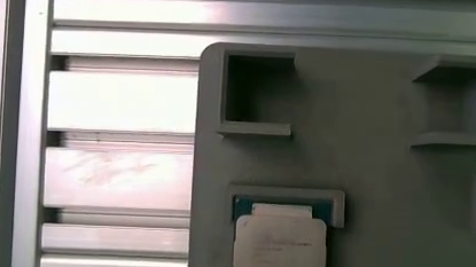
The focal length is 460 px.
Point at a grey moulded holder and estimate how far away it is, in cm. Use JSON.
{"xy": [462, 93], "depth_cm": 22.9}
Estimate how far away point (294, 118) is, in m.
0.229
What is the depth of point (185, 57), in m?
0.238
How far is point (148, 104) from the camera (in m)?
0.237
